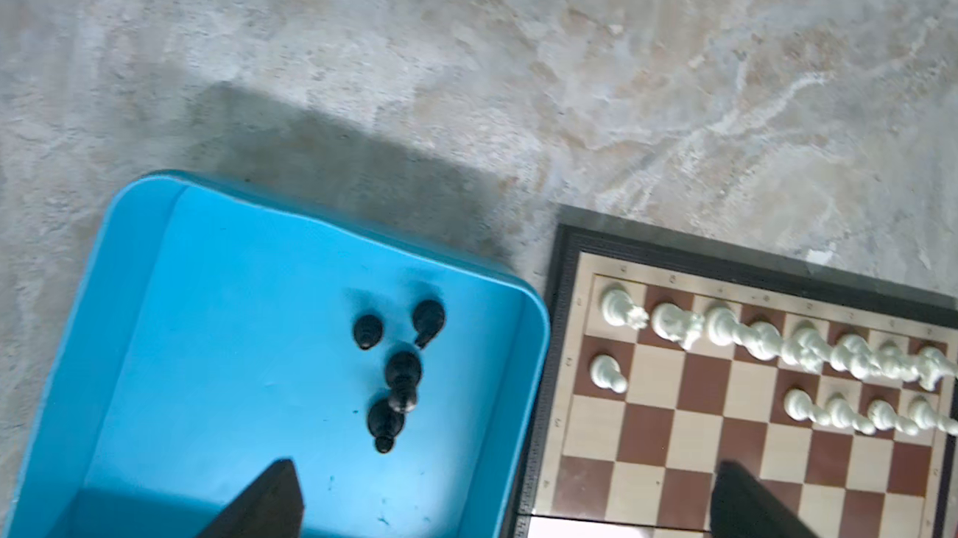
If the white pawn at (605, 372) shifted slightly right in the frame, would the horizontal distance between the white pawn at (605, 372) and the black pawn at (428, 317) shrink? no
On the horizontal interval spanning the centers of the black pawn at (428, 317) and the white pawn at (605, 372), which end, left or right, is the black pawn at (428, 317) at? left
